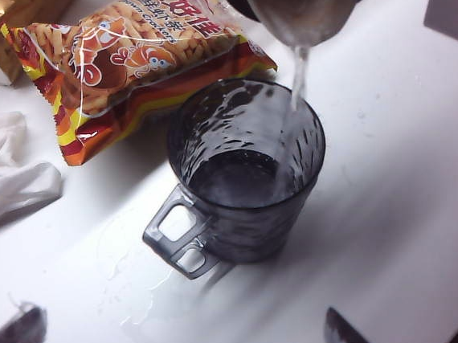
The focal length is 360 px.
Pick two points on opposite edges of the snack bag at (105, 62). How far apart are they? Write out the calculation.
Actual span ≈ 16.1 cm
Opposite edges: (42, 94), (223, 6)
Apparent span = √((223 − 42)² + (94 − 6)²) = 201 px
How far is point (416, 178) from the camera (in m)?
0.269
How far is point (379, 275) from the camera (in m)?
0.237
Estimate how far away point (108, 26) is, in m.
0.252
